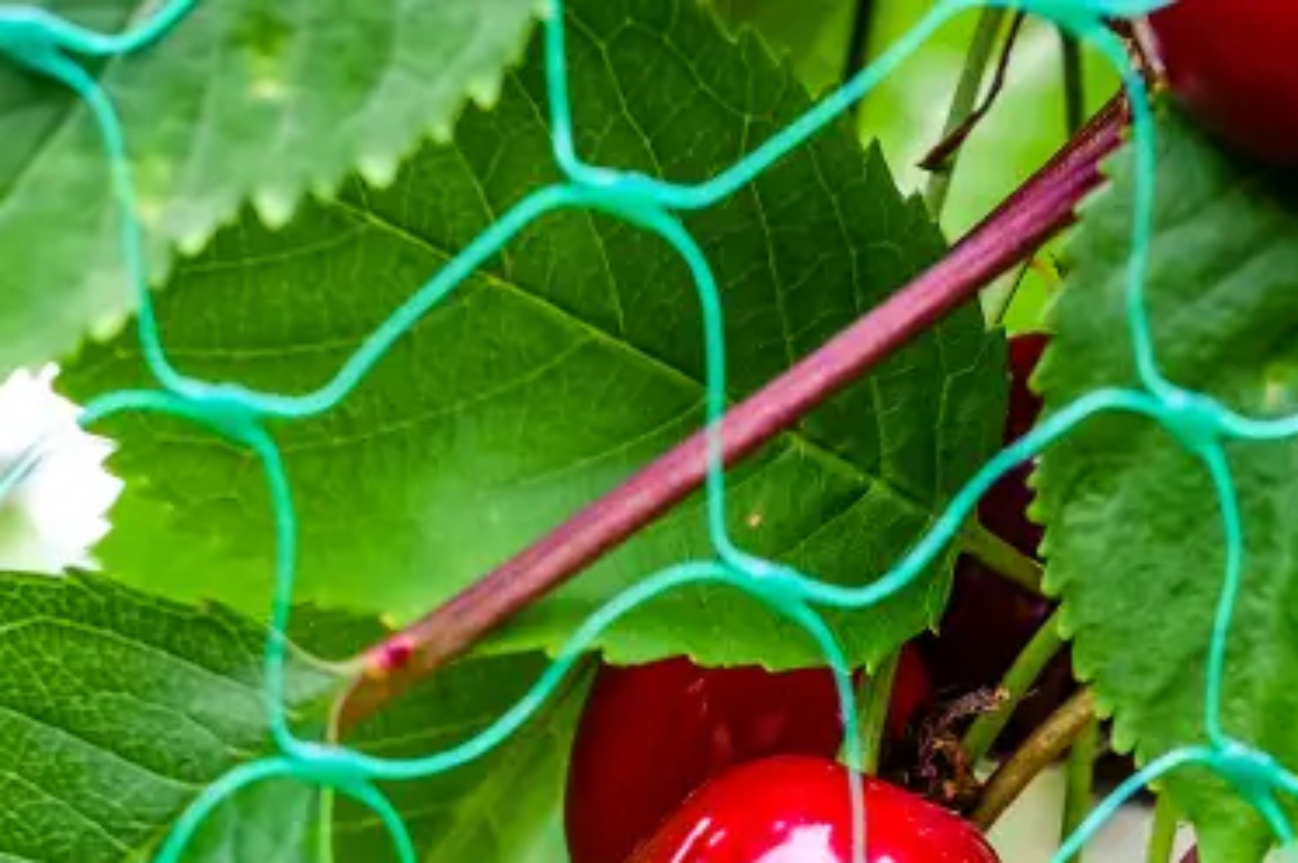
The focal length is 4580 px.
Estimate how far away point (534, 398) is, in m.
0.245
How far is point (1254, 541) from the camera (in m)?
0.232
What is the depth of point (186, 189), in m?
0.211
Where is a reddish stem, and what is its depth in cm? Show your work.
Position in the image: (742, 426)
Endpoints: (339, 718), (1125, 127)
Apparent span = √((1125 - 339)² + (718 - 127)²) = 983 px
Physical span ≈ 5.0 cm
Depth = focal length × physical span / apparent span = 4580 × 5.0 / 983 = 23.3 cm
